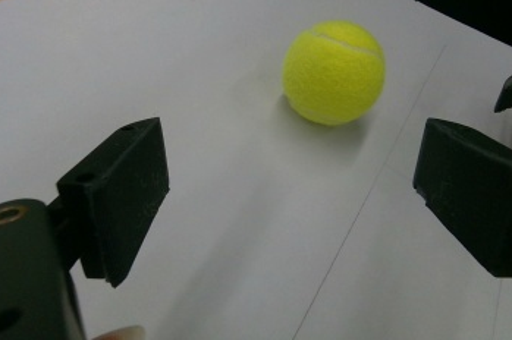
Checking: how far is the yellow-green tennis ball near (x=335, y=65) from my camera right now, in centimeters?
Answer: around 18.0 cm
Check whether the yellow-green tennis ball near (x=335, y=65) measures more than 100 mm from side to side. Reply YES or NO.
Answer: NO
